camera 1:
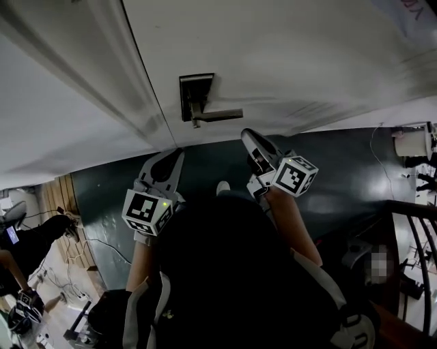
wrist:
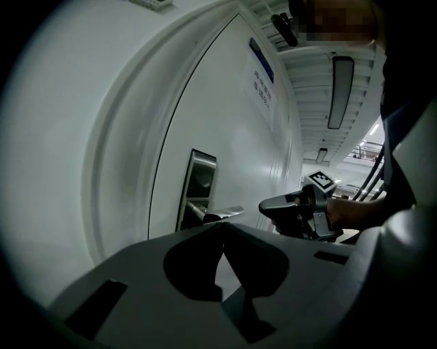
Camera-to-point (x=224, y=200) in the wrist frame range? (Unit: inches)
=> 12.2
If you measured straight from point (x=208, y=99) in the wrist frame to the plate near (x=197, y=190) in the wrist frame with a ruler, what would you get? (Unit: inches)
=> 8.6
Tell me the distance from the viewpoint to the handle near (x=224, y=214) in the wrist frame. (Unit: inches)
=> 8.4
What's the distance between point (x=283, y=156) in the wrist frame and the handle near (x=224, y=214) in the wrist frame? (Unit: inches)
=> 30.8
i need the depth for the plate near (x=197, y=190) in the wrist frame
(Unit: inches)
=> 8.9
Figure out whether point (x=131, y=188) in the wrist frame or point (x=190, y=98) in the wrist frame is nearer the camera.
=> point (x=131, y=188) in the wrist frame
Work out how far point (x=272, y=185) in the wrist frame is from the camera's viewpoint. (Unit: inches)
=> 24.8
